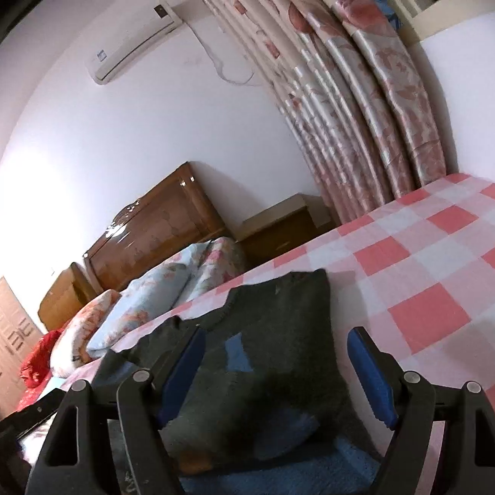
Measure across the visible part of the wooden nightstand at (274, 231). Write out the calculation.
Actual span ≈ 44.3 cm
Opposite edges: (242, 247), (309, 214)
Span in pixels = √((309 - 242)² + (247 - 214)²) = 75 px
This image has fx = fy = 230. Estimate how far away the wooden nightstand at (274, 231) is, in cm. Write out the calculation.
Distance from the camera = focal length × actual span / span in pixels = 230 × 44.3 / 75 = 135.9 cm
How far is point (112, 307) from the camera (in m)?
1.195
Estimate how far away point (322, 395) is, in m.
0.128
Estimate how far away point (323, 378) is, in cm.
14.1
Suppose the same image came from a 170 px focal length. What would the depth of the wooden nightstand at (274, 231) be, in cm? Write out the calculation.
Distance from the camera = focal length × actual span / span in pixels = 170 × 44.3 / 75 = 100.4 cm
